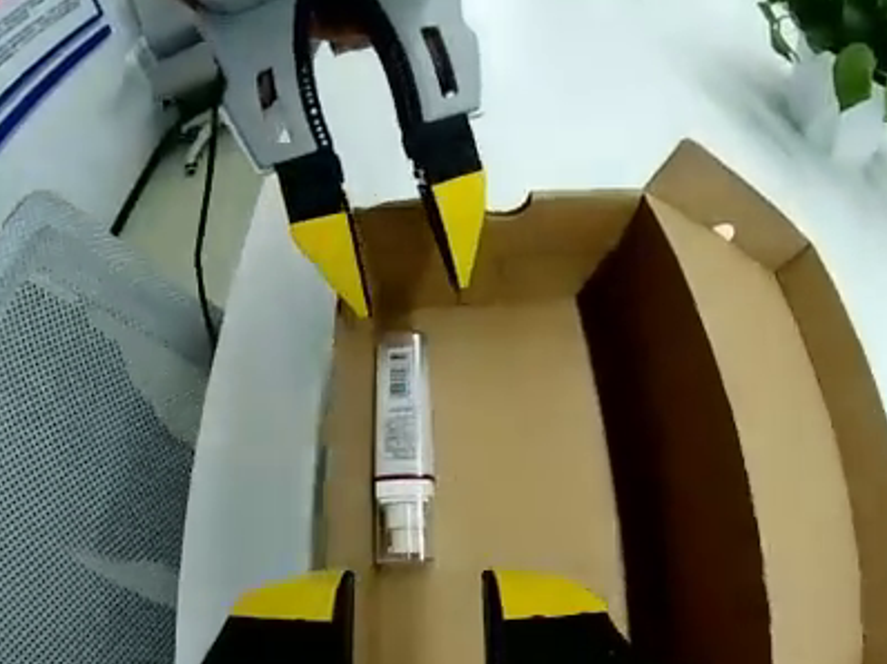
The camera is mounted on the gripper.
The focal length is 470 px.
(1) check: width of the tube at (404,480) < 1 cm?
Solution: no
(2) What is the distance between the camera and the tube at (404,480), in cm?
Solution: about 21.2 cm
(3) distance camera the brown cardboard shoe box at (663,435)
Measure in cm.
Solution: about 19.9 cm
